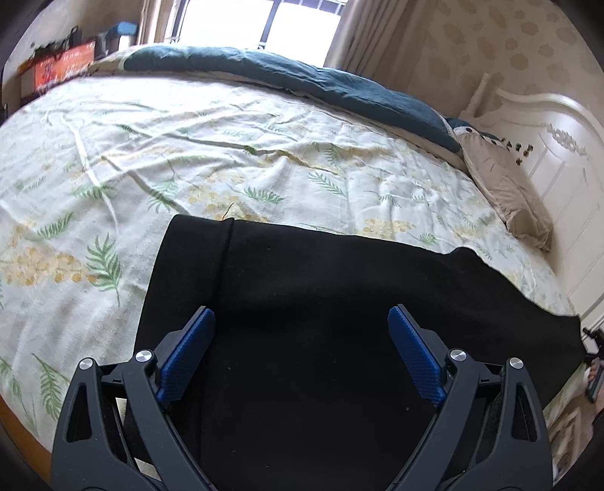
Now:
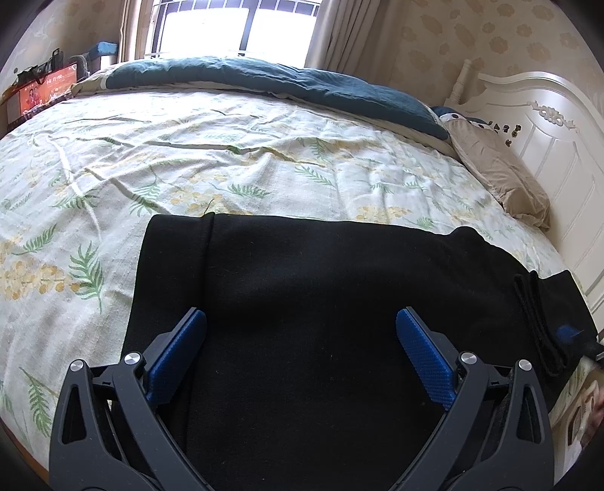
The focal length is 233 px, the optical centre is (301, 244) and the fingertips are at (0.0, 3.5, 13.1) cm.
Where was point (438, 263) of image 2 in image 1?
[436, 281]
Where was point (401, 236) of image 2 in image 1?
[403, 253]
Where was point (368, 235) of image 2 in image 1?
[373, 250]
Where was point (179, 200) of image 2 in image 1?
[197, 199]
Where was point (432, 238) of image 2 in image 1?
[432, 257]
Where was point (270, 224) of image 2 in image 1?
[284, 234]
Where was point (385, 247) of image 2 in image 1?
[390, 263]
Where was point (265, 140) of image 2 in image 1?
[281, 142]
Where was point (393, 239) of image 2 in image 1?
[395, 255]
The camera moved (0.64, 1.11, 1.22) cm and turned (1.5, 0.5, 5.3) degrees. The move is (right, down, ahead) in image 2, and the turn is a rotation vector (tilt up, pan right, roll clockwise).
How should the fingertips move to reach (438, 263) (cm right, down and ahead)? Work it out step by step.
In image 1: (436, 281)
Lens distortion: too large to triangulate
Depth by eye ~ 15.4 cm
Right of the camera ~ 10.5 cm
Down from the camera ~ 1.4 cm
From the fingertips = (right, down, depth) - fingertips = (10.5, 1.4, 15.4) - (0.0, 3.5, 13.1) = (10.5, -2.1, 2.3) cm
Between the fingers? no
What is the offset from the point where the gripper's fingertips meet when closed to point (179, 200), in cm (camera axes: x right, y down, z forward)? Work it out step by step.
In image 1: (197, 199)
Lens distortion: too large to triangulate
Depth by eye ~ 17.0 cm
Right of the camera ~ -9.9 cm
Down from the camera ~ -3.6 cm
From the fingertips = (right, down, depth) - fingertips = (-9.9, -3.6, 17.0) - (0.0, 3.5, 13.1) = (-9.9, -7.1, 3.9) cm
Between the fingers? no
